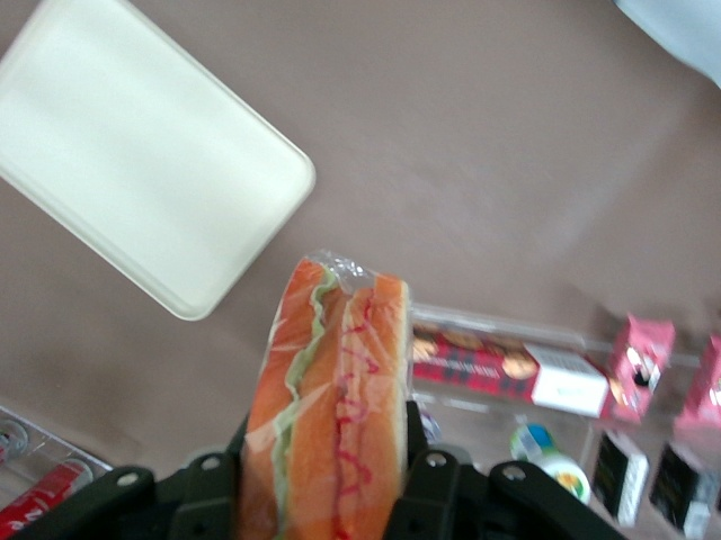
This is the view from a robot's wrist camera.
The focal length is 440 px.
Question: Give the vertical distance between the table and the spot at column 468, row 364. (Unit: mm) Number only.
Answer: 113

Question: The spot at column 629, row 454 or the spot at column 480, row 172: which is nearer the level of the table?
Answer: spot at column 480, row 172

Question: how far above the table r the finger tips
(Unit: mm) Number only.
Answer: 407

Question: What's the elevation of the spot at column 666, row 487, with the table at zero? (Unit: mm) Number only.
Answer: 115

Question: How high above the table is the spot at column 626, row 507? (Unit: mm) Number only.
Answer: 145

